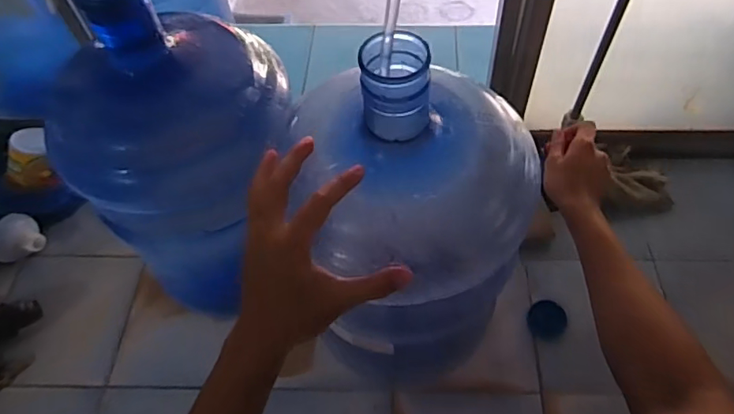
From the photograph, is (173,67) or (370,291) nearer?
(370,291)

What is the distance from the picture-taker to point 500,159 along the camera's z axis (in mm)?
458

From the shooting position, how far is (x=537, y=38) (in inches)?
27.60

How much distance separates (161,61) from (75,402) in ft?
1.685

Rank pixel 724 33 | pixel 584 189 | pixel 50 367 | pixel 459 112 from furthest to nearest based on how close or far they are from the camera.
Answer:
pixel 50 367
pixel 724 33
pixel 584 189
pixel 459 112

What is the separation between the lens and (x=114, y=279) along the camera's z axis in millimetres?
846

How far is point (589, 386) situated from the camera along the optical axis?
0.694 metres

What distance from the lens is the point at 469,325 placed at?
64.9cm

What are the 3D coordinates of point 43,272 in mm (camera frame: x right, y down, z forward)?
(-496, 99, 846)

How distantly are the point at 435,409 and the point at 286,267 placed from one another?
1.267 ft

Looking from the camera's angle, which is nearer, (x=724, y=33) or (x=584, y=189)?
(x=584, y=189)

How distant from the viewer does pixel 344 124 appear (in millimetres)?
466

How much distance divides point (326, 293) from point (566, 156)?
0.383 m

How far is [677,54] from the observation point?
0.748 meters

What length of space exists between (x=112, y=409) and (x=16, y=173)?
395 millimetres

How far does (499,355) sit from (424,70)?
49.1cm

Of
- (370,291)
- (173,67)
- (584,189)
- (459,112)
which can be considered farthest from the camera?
(584,189)

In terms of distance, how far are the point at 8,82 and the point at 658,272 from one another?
103.8 cm

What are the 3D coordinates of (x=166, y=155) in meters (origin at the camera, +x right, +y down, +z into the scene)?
(-0.209, -0.055, 0.563)

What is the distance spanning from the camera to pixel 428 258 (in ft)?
1.435

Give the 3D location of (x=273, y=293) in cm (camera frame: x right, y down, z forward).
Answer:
(-7.4, 6.9, 43.2)

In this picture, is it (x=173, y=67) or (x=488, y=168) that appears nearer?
(x=488, y=168)

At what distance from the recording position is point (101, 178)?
564 mm
